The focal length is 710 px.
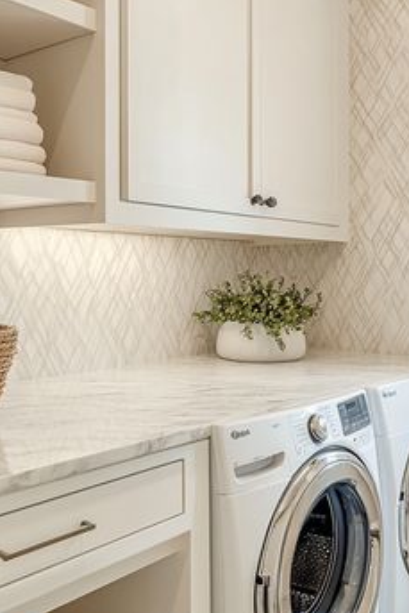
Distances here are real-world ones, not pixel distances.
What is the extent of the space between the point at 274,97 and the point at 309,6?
41 centimetres

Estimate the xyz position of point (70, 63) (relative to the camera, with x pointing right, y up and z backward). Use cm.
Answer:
(-32, 58, -167)

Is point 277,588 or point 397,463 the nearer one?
point 277,588

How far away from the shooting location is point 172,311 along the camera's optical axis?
243 centimetres

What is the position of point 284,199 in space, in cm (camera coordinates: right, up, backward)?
(26, 34, -225)

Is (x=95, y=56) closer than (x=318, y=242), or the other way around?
(x=95, y=56)

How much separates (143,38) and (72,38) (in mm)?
169

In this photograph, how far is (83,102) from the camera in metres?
1.65

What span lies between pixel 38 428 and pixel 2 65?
99cm

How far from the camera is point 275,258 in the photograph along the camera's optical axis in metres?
2.86

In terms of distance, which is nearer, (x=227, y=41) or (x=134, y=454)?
(x=134, y=454)

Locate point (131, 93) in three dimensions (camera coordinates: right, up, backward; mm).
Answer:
(-172, 503, -1661)

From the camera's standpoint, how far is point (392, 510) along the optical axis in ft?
6.20

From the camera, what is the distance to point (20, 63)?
5.91 feet

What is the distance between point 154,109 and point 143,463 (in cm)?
88

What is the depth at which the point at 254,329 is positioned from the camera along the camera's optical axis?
7.71 ft

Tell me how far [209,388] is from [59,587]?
730mm

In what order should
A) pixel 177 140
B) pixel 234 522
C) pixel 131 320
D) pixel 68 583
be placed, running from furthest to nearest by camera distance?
1. pixel 131 320
2. pixel 177 140
3. pixel 234 522
4. pixel 68 583

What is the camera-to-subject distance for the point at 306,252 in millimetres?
2786

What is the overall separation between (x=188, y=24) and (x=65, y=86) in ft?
1.25

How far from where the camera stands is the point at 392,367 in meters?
2.24

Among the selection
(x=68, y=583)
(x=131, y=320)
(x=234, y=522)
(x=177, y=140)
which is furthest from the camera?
(x=131, y=320)

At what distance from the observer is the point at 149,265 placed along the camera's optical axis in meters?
2.32
